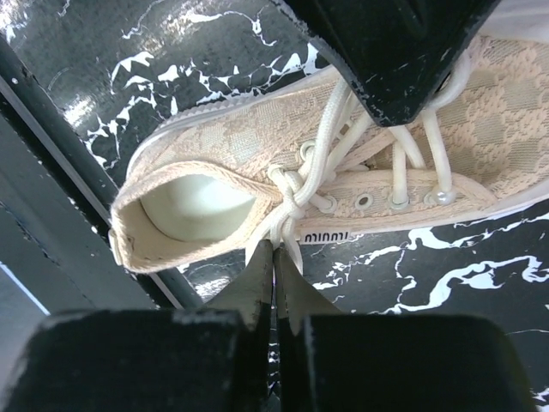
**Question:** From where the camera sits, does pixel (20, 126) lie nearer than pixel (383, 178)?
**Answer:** No

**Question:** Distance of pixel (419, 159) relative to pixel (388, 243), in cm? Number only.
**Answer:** 9.4

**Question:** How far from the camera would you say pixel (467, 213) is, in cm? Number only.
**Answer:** 15.2

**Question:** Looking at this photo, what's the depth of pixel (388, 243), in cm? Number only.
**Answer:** 21.9

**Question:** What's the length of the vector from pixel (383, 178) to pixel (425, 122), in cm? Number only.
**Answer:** 2.8

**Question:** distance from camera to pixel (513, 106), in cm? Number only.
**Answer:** 13.6

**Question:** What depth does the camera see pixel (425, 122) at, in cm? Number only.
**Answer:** 12.6

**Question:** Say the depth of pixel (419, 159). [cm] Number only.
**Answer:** 13.7

